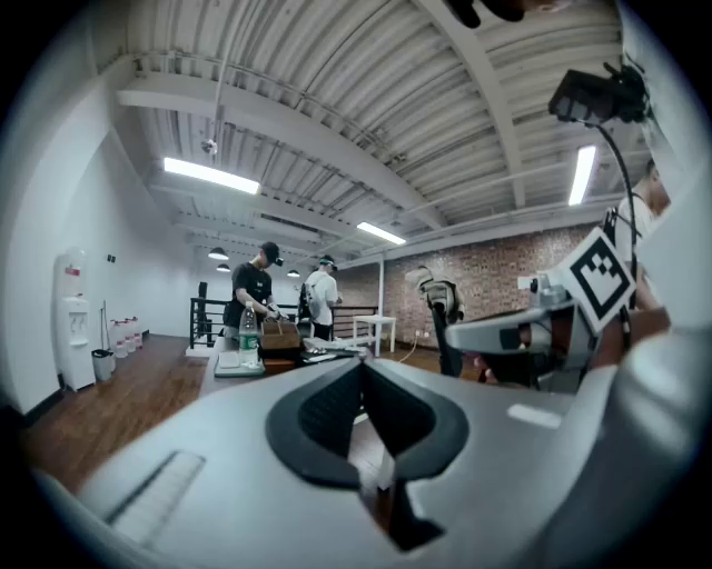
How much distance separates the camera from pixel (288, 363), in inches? 31.8 inches
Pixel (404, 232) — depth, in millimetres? 4257 millimetres
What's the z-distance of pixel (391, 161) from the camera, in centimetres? 203.0 centimetres
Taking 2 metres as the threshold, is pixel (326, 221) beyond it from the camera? yes
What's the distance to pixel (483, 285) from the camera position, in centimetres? 287.3 centimetres
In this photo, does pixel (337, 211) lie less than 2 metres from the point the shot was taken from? no
